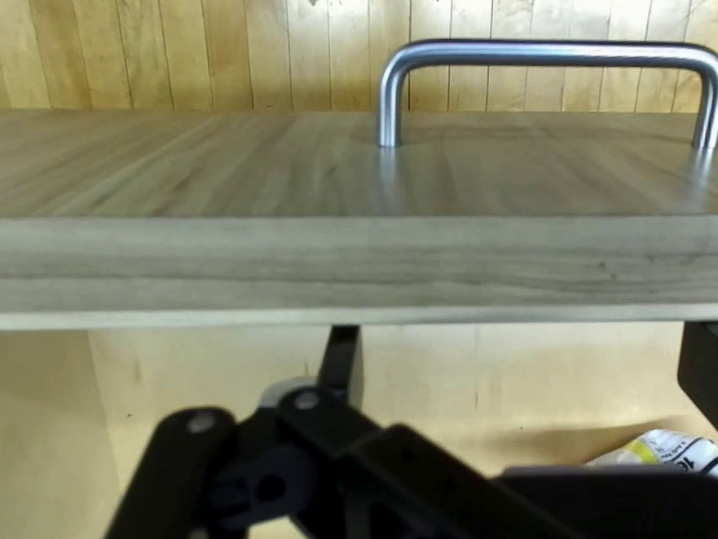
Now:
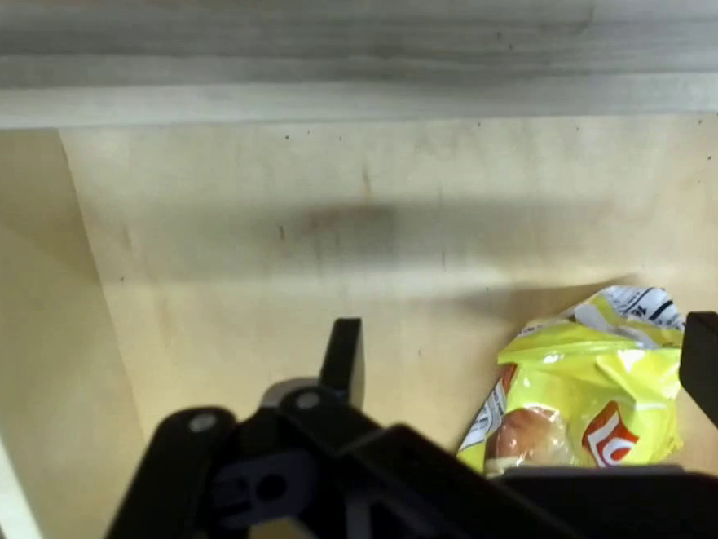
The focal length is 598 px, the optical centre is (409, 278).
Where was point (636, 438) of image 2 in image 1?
out of view
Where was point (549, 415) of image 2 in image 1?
hidden
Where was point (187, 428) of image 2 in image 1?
on the gripper
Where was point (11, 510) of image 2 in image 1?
out of view
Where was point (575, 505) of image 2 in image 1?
on the gripper
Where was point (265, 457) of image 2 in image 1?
on the gripper
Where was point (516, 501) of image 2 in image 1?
on the gripper
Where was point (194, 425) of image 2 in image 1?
on the gripper
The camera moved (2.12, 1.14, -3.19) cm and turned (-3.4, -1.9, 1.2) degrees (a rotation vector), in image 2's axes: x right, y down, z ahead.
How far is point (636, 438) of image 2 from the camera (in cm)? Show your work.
In image 1: out of view, so can't triangulate
Depth ~ 23.4 cm
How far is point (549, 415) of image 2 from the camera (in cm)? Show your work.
In image 1: hidden, so can't triangulate
Depth ~ 25.1 cm
